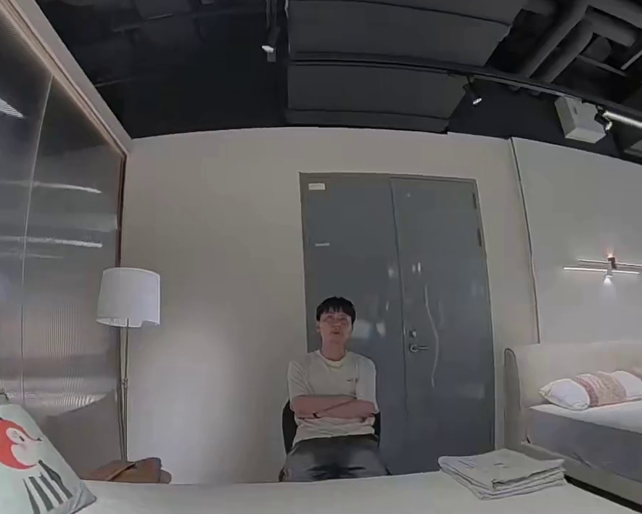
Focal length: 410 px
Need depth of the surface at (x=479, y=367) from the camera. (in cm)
293 cm.

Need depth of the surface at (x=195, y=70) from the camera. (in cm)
334 cm.

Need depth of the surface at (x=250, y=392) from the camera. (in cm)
267 cm.

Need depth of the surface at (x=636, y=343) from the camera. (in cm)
292 cm.

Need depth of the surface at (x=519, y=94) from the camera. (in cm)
367 cm.

